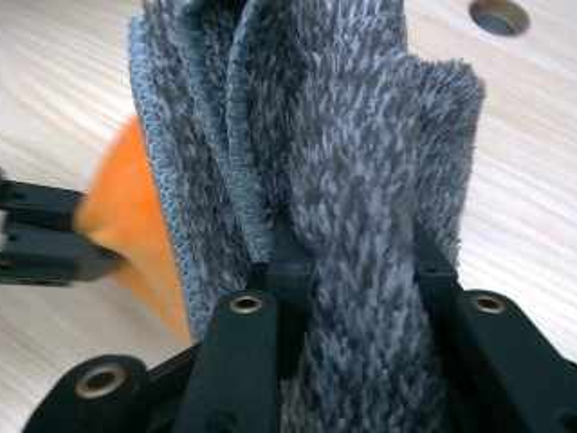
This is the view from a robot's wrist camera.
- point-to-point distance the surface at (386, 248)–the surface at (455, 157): 6.1cm.
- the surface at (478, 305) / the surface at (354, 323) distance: 2.3cm.
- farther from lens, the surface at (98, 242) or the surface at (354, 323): The surface at (98, 242).
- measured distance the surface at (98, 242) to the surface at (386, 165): 9.7cm.
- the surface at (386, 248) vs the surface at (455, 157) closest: The surface at (386, 248).
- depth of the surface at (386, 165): 7.5cm.
